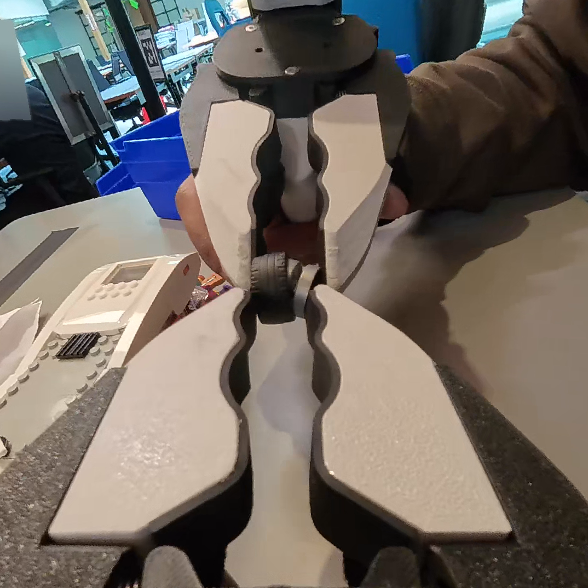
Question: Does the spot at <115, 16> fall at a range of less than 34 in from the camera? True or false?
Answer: false

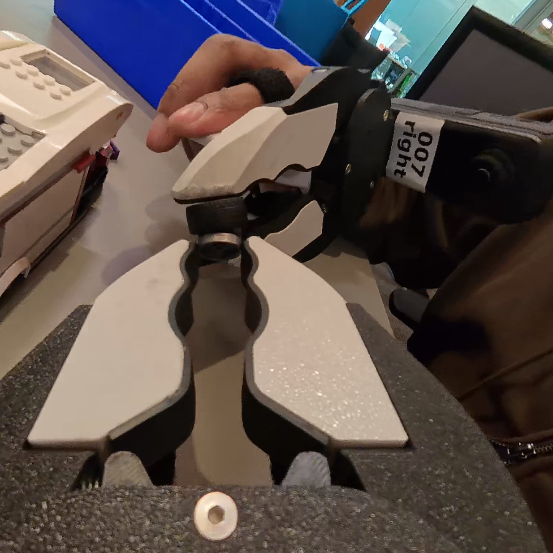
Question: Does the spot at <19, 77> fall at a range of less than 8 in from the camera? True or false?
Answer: true

